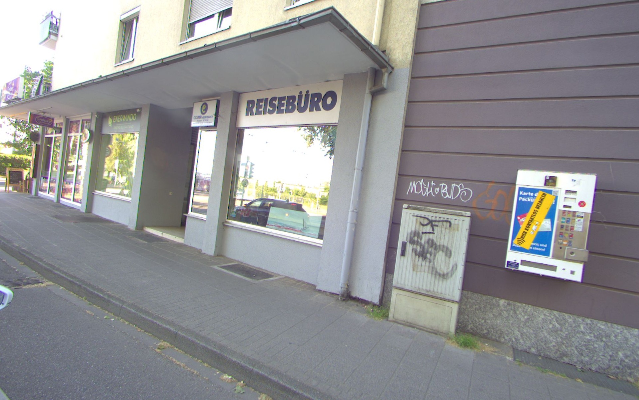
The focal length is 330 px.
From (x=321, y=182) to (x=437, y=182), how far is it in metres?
5.89

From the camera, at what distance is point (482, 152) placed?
12.8ft

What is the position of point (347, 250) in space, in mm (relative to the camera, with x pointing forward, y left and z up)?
(4502, -365, -546)

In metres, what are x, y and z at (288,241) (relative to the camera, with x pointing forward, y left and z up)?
(5.54, 0.55, -0.52)

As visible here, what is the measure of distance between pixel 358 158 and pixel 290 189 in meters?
6.03

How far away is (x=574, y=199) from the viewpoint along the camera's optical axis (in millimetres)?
3253

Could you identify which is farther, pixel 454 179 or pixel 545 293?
pixel 454 179

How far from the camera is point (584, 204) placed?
10.6 ft

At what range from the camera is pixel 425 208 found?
13.7 feet

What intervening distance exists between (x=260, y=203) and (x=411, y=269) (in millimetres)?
5798

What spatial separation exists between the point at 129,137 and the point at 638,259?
12.2 m

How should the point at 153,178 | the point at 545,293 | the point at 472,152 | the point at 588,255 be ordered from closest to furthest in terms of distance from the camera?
the point at 588,255, the point at 545,293, the point at 472,152, the point at 153,178

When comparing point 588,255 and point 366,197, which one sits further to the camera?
point 366,197

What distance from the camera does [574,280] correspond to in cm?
323

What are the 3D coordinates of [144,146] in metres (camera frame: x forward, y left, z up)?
(8.46, 4.55, 1.55)

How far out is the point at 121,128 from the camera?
31.5ft

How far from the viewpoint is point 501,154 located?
12.6 feet

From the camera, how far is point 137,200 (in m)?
8.49

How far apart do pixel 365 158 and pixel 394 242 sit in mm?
1186

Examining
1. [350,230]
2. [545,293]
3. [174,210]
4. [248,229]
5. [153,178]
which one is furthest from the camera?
[174,210]

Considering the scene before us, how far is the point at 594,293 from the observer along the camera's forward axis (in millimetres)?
3356

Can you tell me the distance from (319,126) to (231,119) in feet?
6.97

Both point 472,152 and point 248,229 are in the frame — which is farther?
point 248,229
